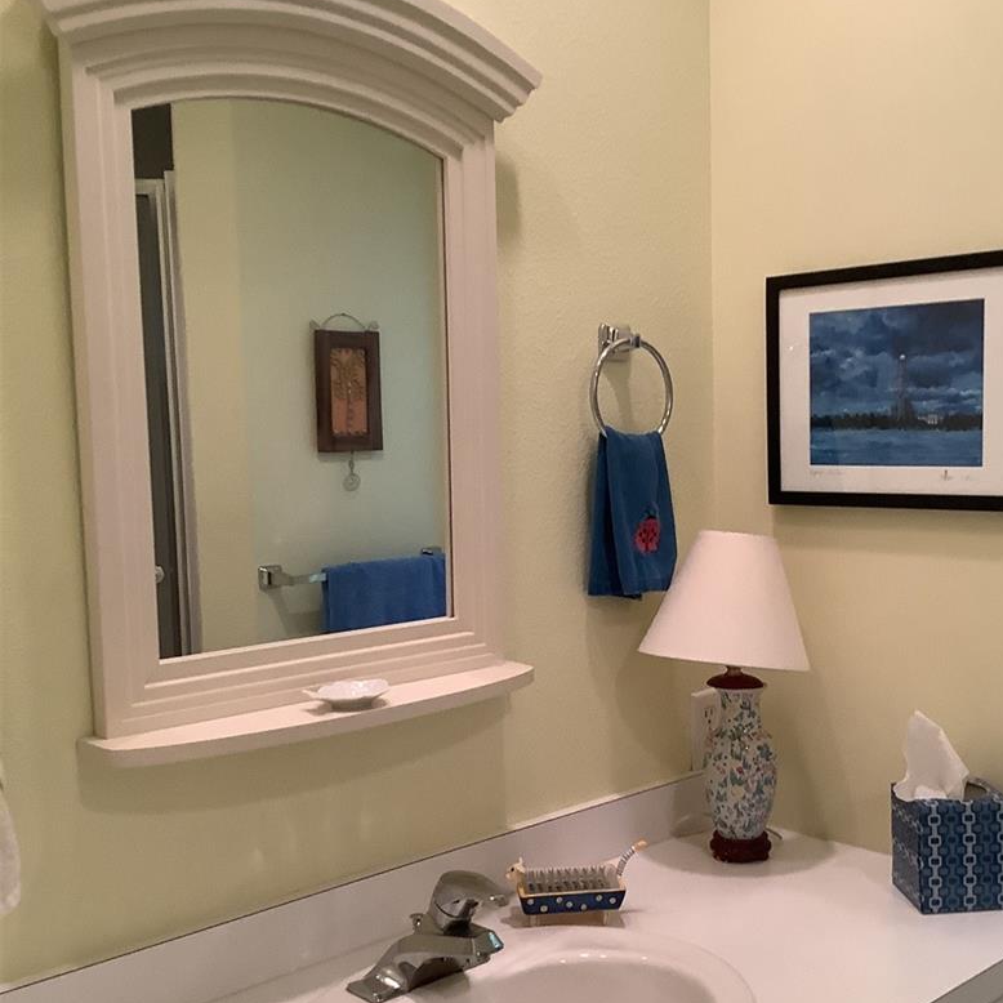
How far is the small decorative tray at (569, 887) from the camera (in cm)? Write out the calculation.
Endpoints: (508, 872), (643, 849)
Real size ≈ 16.2 cm
Apparent size = √((643 − 508)² + (872 − 849)²) = 137 px
Focal length ≈ 1380 px
Depth = focal length × real size ÷ apparent size = 1380 × 16.2 ÷ 137 = 163.2 cm
